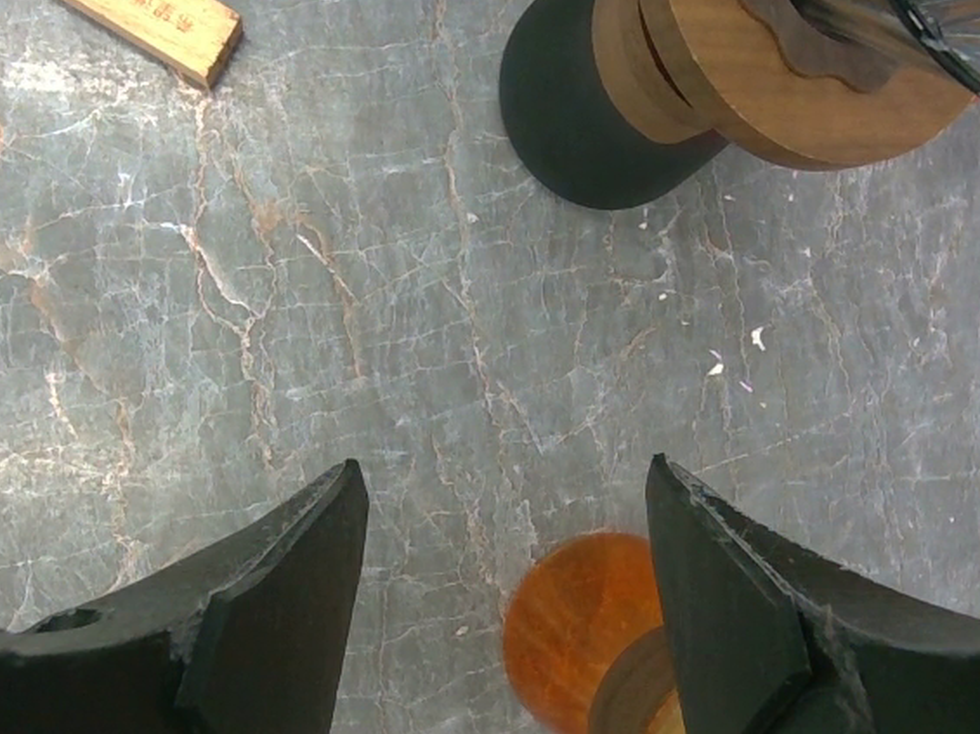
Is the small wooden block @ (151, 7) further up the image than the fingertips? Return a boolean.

True.

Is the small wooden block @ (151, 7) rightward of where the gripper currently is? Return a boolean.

false

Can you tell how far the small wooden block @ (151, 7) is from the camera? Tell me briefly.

Seen from the camera, the small wooden block @ (151, 7) lies at a depth of 243 millimetres.

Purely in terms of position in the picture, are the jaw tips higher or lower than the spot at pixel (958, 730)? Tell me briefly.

The jaw tips are higher in the picture.

